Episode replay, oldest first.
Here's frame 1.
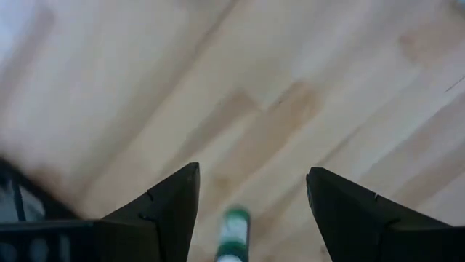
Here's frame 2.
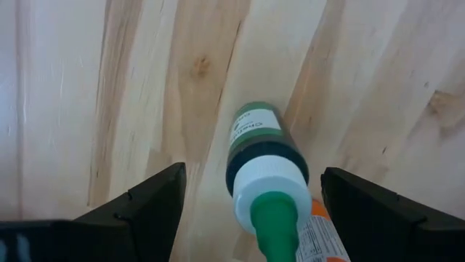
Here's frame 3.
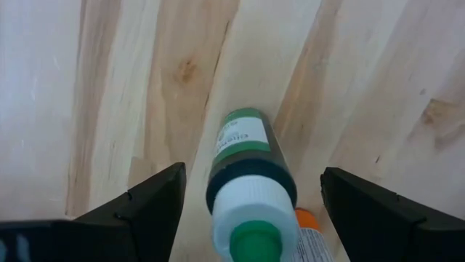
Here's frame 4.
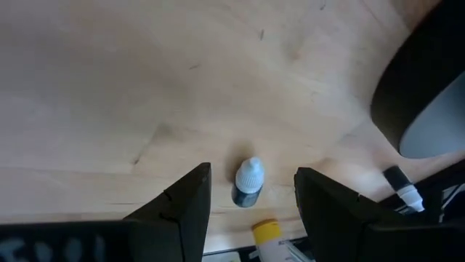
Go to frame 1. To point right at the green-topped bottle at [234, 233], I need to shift 1.1 centimeters left and 13.4 centimeters down.
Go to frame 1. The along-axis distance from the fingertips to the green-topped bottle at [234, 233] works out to 10.7 centimeters.
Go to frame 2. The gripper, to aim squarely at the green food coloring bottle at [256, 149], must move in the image up.
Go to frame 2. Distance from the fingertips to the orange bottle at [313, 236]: 7.2 centimeters.
